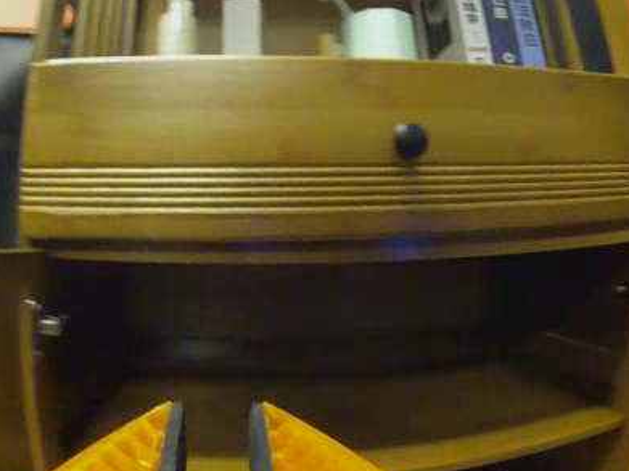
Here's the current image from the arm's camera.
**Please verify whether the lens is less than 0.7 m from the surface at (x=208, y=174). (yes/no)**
Yes

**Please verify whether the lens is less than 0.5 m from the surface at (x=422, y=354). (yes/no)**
No

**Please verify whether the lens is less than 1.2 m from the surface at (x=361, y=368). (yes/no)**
Yes

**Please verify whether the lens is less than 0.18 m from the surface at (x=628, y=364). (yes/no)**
No

